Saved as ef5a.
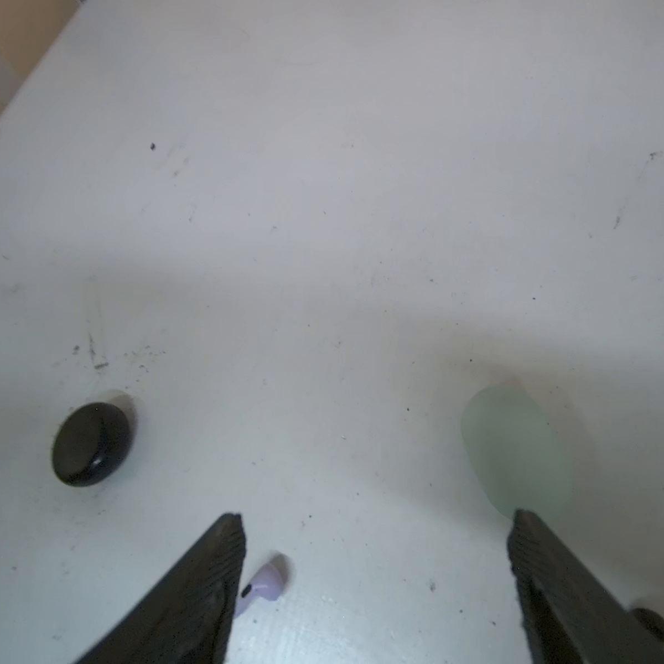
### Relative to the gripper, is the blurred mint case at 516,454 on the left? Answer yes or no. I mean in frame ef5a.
no

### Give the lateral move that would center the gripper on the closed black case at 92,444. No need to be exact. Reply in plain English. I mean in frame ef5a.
Just about 18 centimeters to the left.

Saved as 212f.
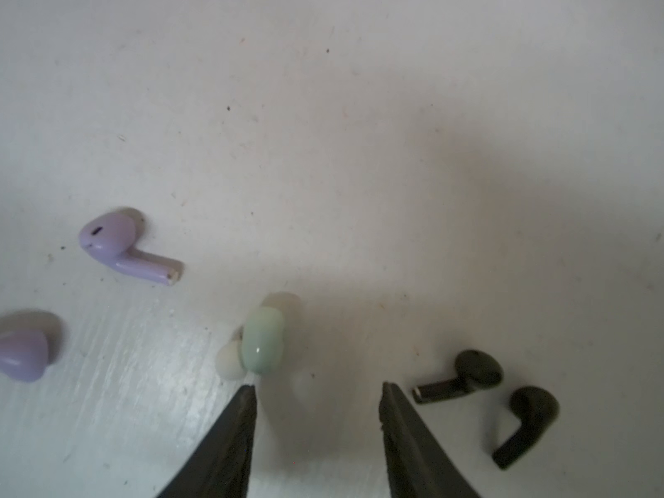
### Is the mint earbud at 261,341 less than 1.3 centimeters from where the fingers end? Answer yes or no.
no

